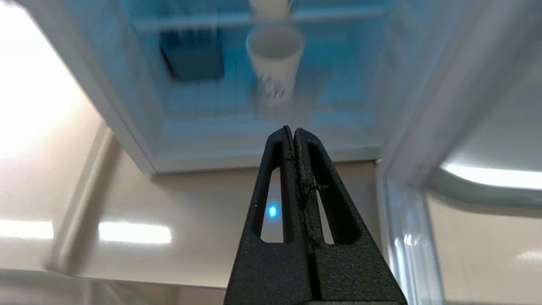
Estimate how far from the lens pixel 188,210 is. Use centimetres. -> 48.4 centimetres
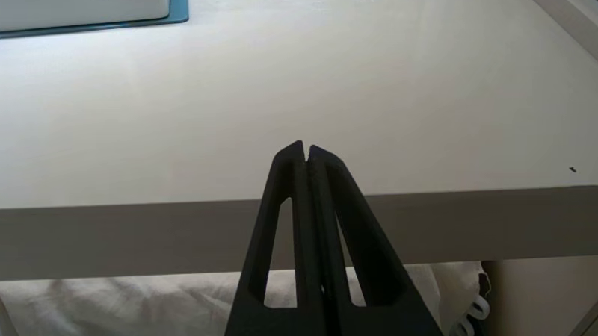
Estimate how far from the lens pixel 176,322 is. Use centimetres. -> 66.9 centimetres
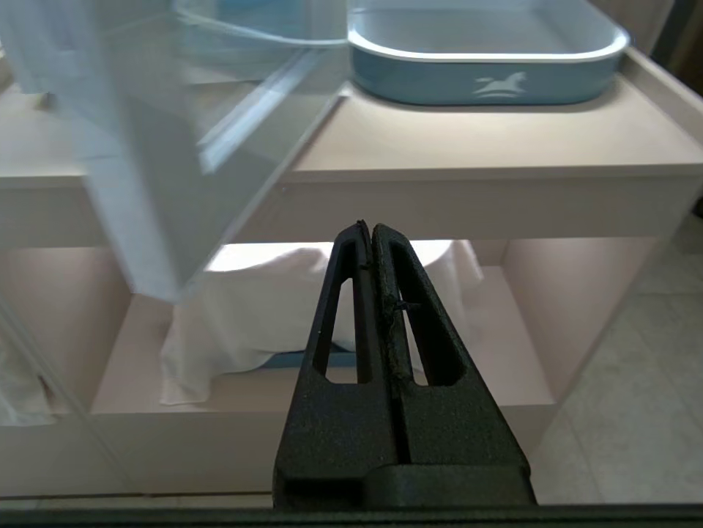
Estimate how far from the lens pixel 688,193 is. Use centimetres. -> 51.9 centimetres
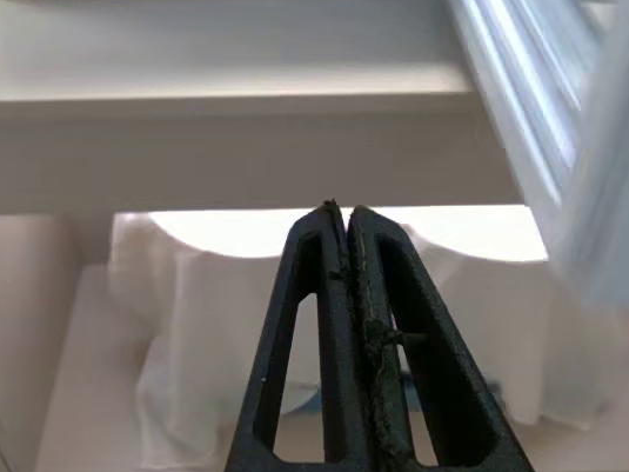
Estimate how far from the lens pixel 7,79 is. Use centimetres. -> 49.5 centimetres
